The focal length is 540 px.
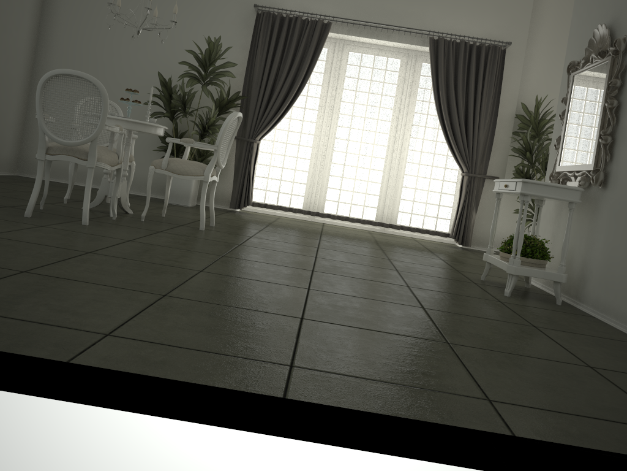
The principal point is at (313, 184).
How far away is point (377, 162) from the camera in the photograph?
7050 mm

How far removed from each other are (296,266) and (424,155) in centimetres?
393

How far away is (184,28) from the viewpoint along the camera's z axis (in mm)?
7158

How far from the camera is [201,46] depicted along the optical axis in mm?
7152

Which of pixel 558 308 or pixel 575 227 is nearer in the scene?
pixel 558 308

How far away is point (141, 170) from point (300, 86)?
2.38 m

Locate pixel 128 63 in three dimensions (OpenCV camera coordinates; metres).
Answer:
(-2.46, -1.60, 7.19)

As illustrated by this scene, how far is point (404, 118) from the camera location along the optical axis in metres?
6.97

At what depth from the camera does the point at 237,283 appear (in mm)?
2748

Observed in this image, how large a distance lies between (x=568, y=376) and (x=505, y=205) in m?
5.55

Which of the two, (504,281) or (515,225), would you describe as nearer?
(504,281)

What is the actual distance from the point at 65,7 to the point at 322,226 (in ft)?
14.8

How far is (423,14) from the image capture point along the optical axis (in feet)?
23.1

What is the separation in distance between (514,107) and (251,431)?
21.1 feet

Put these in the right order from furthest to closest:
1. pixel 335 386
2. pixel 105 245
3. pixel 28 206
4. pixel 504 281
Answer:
1. pixel 504 281
2. pixel 28 206
3. pixel 105 245
4. pixel 335 386

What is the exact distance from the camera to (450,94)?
679 cm

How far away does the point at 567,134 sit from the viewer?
4.18 metres

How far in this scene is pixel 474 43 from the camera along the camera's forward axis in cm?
676

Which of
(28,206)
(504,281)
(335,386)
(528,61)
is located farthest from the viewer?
(528,61)

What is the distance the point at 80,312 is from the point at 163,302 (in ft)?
1.17

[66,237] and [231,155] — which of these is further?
[231,155]

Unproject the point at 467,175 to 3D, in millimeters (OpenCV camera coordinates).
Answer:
(1906, -106, 6690)

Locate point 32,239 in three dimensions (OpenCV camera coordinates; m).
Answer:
(-1.58, 0.31, 3.03)
